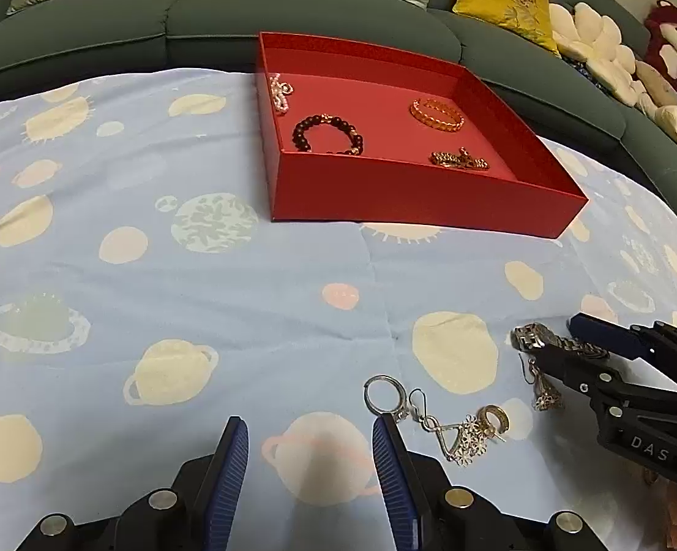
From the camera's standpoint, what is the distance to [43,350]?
0.14 meters

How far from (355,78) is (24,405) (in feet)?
1.37

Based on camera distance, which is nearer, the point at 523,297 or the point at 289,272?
the point at 289,272

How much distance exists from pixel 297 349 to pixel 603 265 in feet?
0.97

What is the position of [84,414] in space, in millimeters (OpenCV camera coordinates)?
(-112, 57, 131)

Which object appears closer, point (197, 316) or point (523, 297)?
point (197, 316)

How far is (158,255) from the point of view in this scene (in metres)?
0.19

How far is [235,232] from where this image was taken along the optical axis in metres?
0.21

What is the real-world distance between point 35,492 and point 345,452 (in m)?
0.14

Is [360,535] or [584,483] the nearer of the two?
[360,535]

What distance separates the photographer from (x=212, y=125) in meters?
0.28

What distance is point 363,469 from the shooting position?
0.15m

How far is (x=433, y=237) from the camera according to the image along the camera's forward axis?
24.6 centimetres

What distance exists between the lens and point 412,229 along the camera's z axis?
0.24m

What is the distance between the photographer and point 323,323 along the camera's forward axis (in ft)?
0.62

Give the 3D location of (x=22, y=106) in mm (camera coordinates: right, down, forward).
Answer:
(-321, -197, 266)

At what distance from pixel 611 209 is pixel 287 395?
0.45m

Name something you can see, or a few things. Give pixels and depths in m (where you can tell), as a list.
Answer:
- gold ring (502,414)
- red tray (408,201): 0.230 m
- gold chain (458,159)
- small earring (546,391): 0.192 m
- dark bead bracelet (327,133)
- green sofa (200,20): 0.673 m
